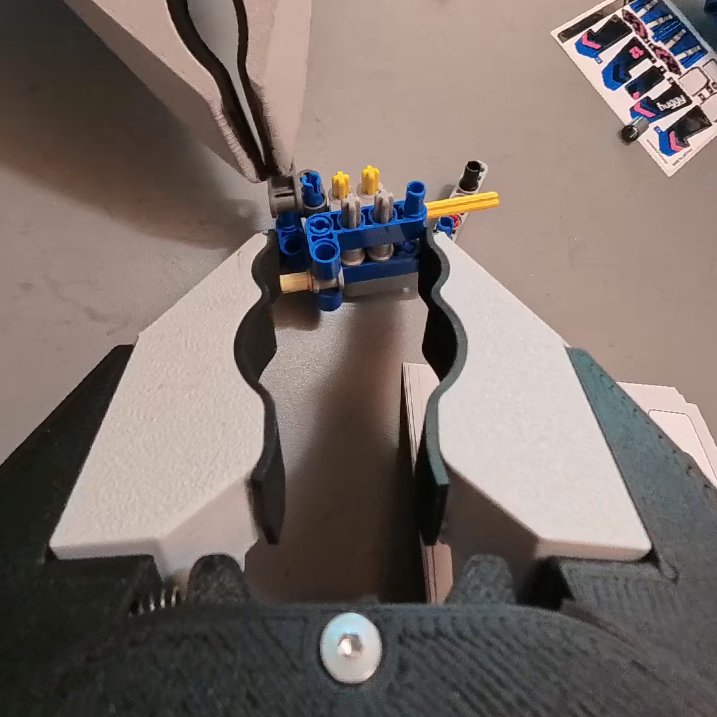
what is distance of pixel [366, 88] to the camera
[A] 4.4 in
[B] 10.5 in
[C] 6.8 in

C

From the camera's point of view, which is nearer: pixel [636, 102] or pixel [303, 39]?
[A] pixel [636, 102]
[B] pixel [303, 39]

B

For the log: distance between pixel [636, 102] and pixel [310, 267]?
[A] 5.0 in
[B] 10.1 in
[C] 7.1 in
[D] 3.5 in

C

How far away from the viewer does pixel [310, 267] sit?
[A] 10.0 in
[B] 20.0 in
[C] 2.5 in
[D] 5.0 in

D

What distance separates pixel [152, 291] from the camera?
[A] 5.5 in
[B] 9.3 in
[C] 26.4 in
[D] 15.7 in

A

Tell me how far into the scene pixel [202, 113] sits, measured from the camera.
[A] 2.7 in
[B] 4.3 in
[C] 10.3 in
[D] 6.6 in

B

